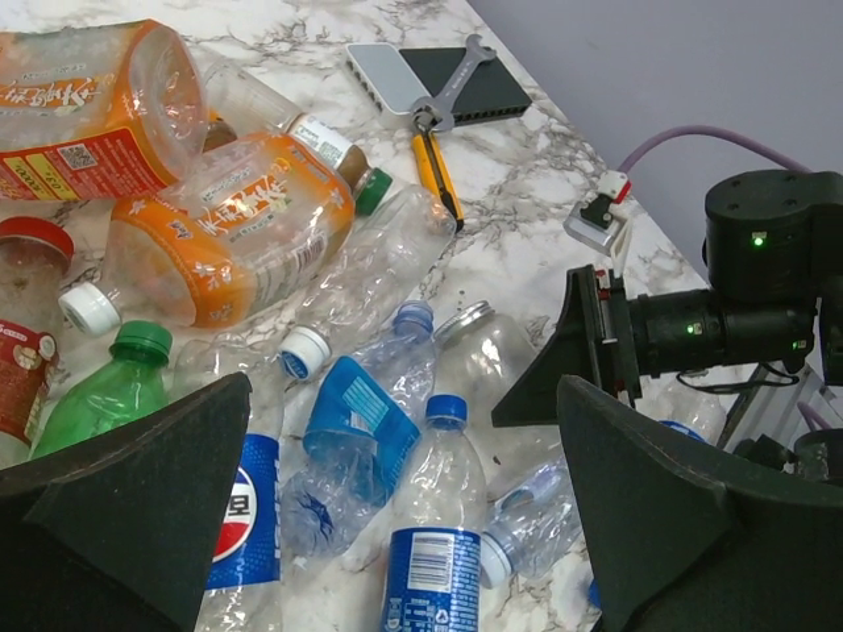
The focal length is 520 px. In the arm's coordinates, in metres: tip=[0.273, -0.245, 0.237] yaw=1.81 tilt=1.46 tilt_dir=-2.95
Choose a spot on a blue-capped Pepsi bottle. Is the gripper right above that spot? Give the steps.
Blue-capped Pepsi bottle: pixel (431, 593)
Going straight down, the gripper lands at: (275, 513)
Gap right in the picture ≈ 0.091 m
Gap up in the picture ≈ -0.036 m
Picture right, in the arm's axes = (cos(yaw), sin(yaw)) = (cos(1.81), sin(1.81)) = (-0.237, 0.972)
Picture up, in the arm's axes = (-sin(yaw), cos(yaw)) = (-0.972, -0.237)
Move = gap right × picture right + gap up × picture up = 0.091 × (-0.237, 0.972) + (-0.036) × (-0.972, -0.237) = (0.013, 0.097) m
Target = tip + move = (0.273, -0.245) + (0.013, 0.097) = (0.286, -0.148) m
Length of the move = √(0.013² + 0.097²) = 0.098 m
Lined up (within 0.02 m)? 0.098 ≥ 0.02, so no
